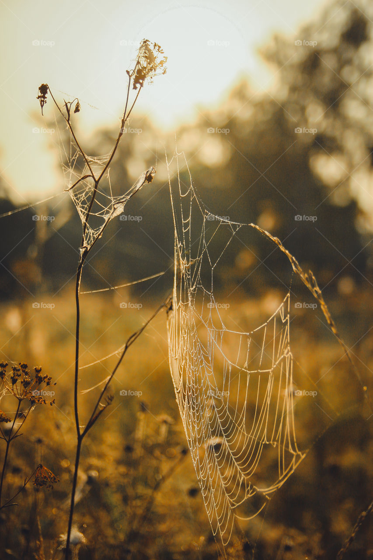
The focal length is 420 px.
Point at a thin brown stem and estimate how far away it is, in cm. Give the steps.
Location: (119, 362)
Edges: (81, 435), (168, 297)
Size in the image = sqrt((168 - 81)**2 + (435 - 297)**2) = 163 px
Actual size ~ 12.9 cm
Distance = focal length * actual size / size in the image = 420 * 12.9 / 163 = 33.2 cm
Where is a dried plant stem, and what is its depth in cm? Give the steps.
Location: (79, 278)
Edges: (66, 557), (130, 73)
Size in the image = sqrt((130 - 66)**2 + (557 - 73)**2) = 488 px
Actual size ~ 37.7 cm
Distance = focal length * actual size / size in the image = 420 * 37.7 / 488 = 32.4 cm
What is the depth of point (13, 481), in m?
0.489
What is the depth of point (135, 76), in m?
0.316
